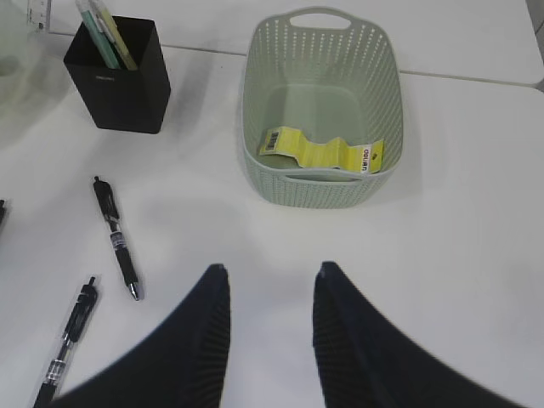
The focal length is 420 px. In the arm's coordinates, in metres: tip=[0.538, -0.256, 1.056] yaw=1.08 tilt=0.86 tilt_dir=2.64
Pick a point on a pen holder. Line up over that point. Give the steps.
Pen holder: pixel (125, 99)
Where the gripper would land: (262, 346)
Error right in the picture ≈ -0.142 m
Error up in the picture ≈ 0.245 m
Picture right, in the arm's axes = (cos(yaw), sin(yaw)) = (cos(1.08), sin(1.08)) = (0.471, 0.882)
Picture up, in the arm's axes = (-sin(yaw), cos(yaw)) = (-0.882, 0.471)
Move = error right * picture right + error up * picture up = -0.142 * (0.471, 0.882) + 0.245 * (-0.882, 0.471) = (-0.283, -0.010) m
Goal = tip + move = (0.538, -0.256) + (-0.283, -0.010) = (0.255, -0.266) m
Length of the move = sqrt((-0.283)^2 + (-0.010)^2) = 0.283 m
Lined up before the move (within 0.02 m)? 0.283 >= 0.02, so no
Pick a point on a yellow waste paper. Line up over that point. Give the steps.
Yellow waste paper: pixel (284, 140)
Where the gripper would land: (262, 346)
Error right in the picture ≈ 0.026 m
Error up in the picture ≈ 0.214 m
Picture right, in the arm's axes = (cos(yaw), sin(yaw)) = (cos(1.08), sin(1.08)) = (0.471, 0.882)
Picture up, in the arm's axes = (-sin(yaw), cos(yaw)) = (-0.882, 0.471)
Move = error right * picture right + error up * picture up = 0.026 * (0.471, 0.882) + 0.214 * (-0.882, 0.471) = (-0.177, 0.124) m
Goal = tip + move = (0.538, -0.256) + (-0.177, 0.124) = (0.361, -0.132) m
Length of the move = sqrt((-0.177)^2 + 0.124^2) = 0.216 m
Lined up before the move (within 0.02 m)? 0.216 >= 0.02, so no
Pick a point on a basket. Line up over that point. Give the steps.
Basket: pixel (325, 82)
Where the gripper would land: (262, 346)
Error right in the picture ≈ 0.084 m
Error up in the picture ≈ 0.314 m
Picture right, in the arm's axes = (cos(yaw), sin(yaw)) = (cos(1.08), sin(1.08)) = (0.471, 0.882)
Picture up, in the arm's axes = (-sin(yaw), cos(yaw)) = (-0.882, 0.471)
Move = error right * picture right + error up * picture up = 0.084 * (0.471, 0.882) + 0.314 * (-0.882, 0.471) = (-0.237, 0.222) m
Goal = tip + move = (0.538, -0.256) + (-0.237, 0.222) = (0.301, -0.034) m
Length of the move = sqrt((-0.237)^2 + 0.222^2) = 0.325 m
Lined up before the move (within 0.02 m)? 0.325 >= 0.02, so no
